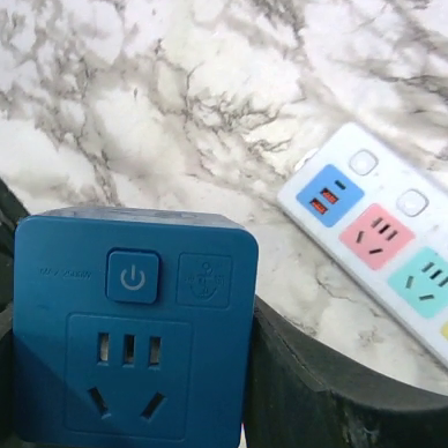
If the dark blue cube adapter slides right in the image, does the sideways gap between it and the pink plug block @ (x=376, y=237) get smaller?
Answer: yes
To make 'the pink plug block @ (x=376, y=237) is ___ the camera than the dark blue cube adapter' true, which would you put in the blank, closer to or farther from?
Answer: farther from
If I pad the canvas so the dark blue cube adapter ends up centred, which side needs no padding, left or right?
Answer: right
In a depth map from this camera where larger values mean farther, would the dark blue cube adapter have a larger value than the pink plug block @ (x=376, y=237)?
Answer: no
